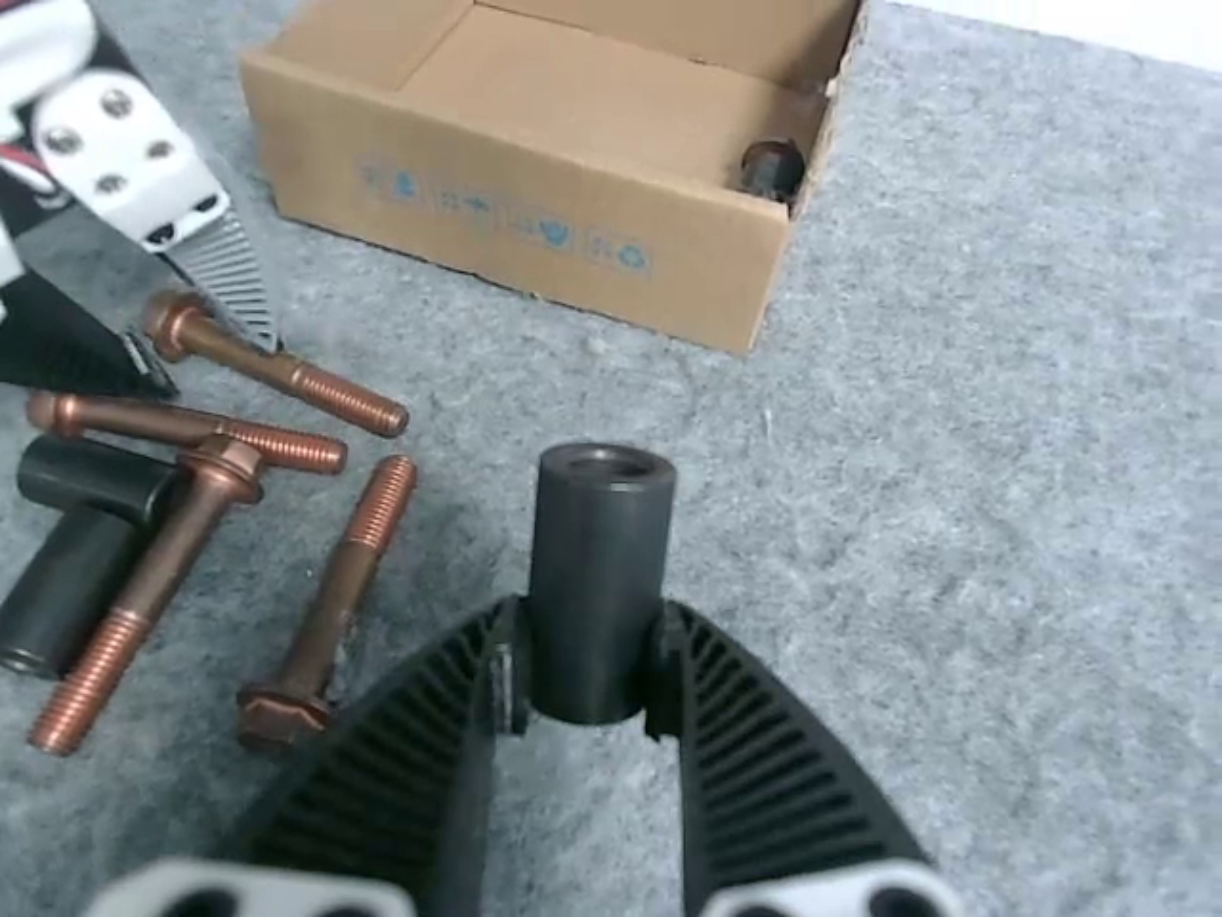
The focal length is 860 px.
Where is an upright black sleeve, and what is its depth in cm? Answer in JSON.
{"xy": [596, 554], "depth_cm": 11.8}
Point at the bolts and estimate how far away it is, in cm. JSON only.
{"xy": [335, 602], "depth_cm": 18.6}
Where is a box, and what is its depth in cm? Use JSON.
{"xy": [518, 230], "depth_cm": 23.5}
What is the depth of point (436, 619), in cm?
19.4
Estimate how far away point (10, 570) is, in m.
0.193
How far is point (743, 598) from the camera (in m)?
0.203
